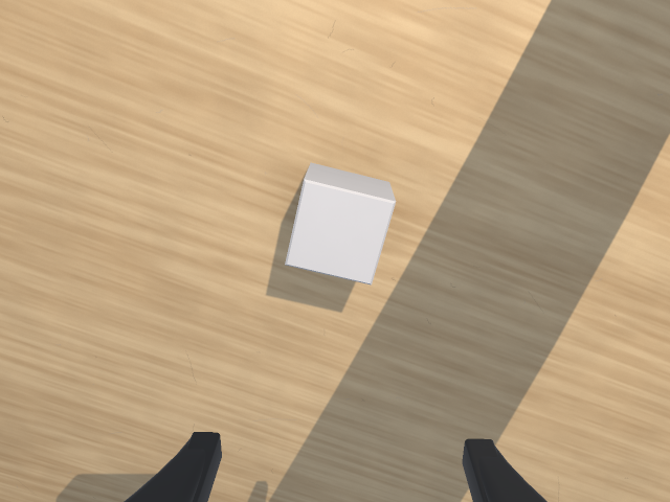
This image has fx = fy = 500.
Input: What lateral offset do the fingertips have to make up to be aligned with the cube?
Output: left 0.3cm
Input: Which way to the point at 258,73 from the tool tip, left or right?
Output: left
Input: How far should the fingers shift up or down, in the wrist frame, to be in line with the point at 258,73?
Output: up 8.1cm
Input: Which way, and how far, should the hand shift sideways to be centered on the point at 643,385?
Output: right 24.3cm
